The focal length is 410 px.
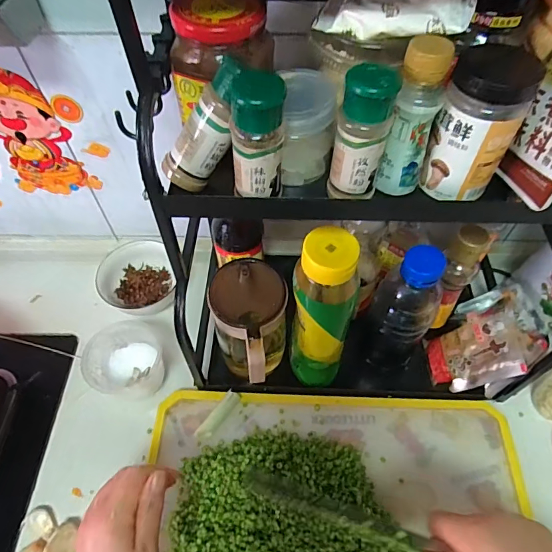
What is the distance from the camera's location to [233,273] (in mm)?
454

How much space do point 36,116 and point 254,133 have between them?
329mm

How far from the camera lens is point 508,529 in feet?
1.047

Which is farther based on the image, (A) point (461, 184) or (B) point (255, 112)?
(A) point (461, 184)

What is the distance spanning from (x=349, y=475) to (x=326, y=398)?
98mm

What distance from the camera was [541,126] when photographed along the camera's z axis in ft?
0.948

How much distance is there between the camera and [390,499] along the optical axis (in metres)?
0.467

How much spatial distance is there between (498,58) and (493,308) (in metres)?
0.337

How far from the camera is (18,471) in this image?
50.4cm

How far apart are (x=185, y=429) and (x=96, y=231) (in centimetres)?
32.3

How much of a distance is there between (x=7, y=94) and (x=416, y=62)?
0.419m

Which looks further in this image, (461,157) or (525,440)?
(525,440)

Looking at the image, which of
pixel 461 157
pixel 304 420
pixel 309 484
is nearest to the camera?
pixel 461 157

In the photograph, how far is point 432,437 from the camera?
1.660 ft

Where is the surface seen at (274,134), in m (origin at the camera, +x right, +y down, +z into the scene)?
(-0.001, -0.096, 0.280)

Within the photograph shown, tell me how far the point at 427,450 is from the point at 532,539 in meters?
0.187

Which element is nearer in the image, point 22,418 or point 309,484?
point 309,484

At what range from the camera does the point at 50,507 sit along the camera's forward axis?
47.5cm

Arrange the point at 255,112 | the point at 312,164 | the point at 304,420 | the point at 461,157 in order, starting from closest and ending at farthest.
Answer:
the point at 255,112 < the point at 461,157 < the point at 312,164 < the point at 304,420

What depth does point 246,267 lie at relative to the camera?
1.495 feet

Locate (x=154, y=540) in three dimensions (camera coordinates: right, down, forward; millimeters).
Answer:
(-99, 216, 338)

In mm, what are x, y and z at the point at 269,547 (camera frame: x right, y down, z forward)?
(-7, 277, 421)

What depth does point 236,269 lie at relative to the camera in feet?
1.489
